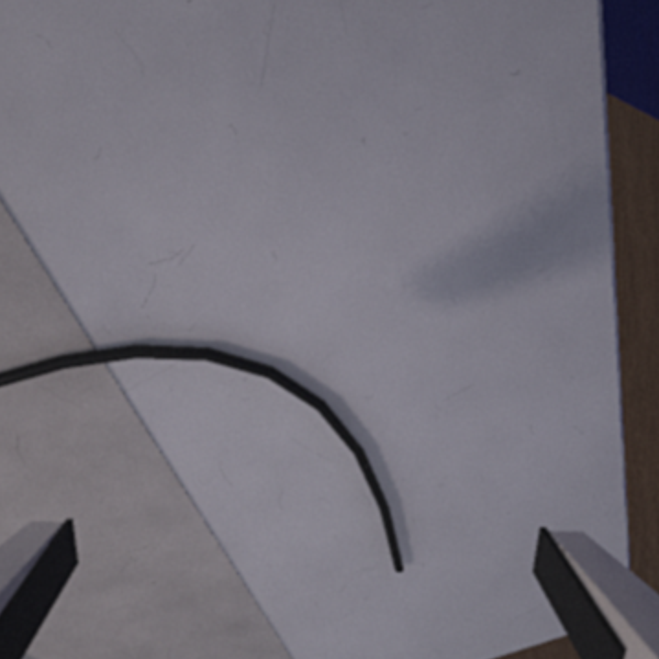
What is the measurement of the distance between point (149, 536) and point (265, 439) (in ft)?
0.216

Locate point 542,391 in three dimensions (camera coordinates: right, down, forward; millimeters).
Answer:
(76, 23, 225)

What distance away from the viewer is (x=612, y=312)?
0.210 meters

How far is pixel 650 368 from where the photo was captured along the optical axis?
1201mm

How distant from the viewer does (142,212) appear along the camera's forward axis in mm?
161

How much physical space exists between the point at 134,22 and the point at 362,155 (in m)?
0.060

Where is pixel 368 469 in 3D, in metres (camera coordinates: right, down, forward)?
(0.014, 0.052, 0.225)

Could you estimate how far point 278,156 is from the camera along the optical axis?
0.160 metres

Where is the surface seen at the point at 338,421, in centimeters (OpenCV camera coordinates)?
(0.3, 3.2, 21.0)

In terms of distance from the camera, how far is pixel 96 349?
181 mm

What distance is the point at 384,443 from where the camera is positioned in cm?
22.6

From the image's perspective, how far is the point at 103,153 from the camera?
0.497 feet

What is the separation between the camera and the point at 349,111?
0.157 meters

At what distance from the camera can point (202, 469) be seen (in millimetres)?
217
